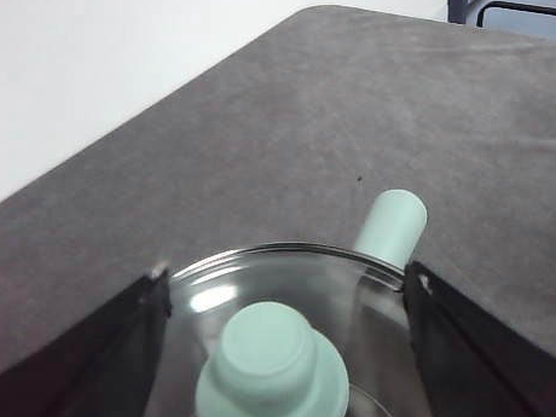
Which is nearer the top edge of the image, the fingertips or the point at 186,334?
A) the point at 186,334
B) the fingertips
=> B
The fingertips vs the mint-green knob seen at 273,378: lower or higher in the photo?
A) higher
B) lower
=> A
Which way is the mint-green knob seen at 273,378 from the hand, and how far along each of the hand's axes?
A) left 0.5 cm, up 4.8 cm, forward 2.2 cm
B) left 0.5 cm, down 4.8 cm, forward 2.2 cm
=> B
